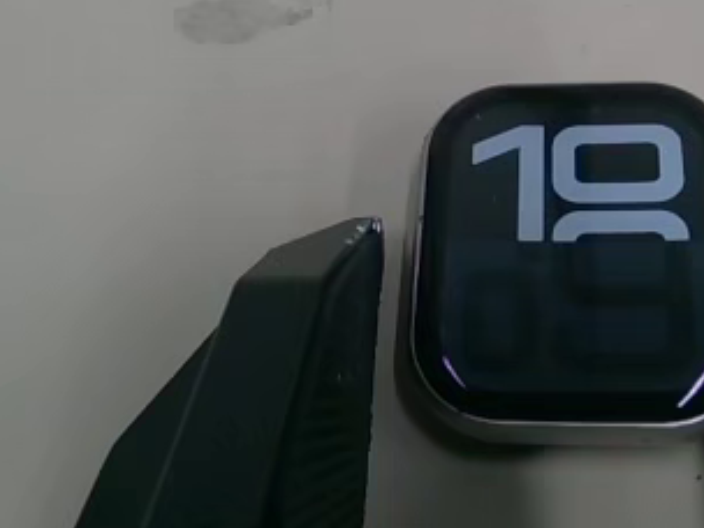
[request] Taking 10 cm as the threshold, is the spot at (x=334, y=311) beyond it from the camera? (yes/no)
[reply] no
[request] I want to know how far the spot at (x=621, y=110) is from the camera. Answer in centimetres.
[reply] Roughly 9.7 cm.
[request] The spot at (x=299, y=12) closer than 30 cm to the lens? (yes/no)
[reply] yes
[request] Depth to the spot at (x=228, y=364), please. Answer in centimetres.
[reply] Approximately 7.0 cm.
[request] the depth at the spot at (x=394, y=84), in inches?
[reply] It's 4.4 in away.
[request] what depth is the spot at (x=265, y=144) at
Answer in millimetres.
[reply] That's 112 mm.
